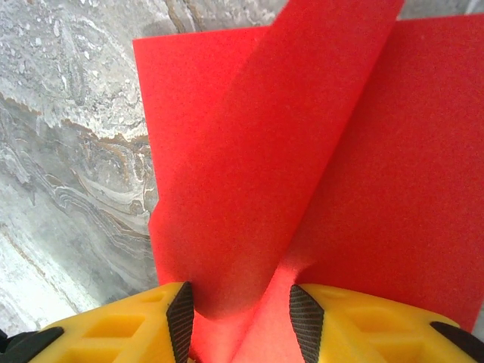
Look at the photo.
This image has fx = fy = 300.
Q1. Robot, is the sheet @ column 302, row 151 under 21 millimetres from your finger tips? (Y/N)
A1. N

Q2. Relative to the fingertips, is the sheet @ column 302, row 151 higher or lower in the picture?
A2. higher

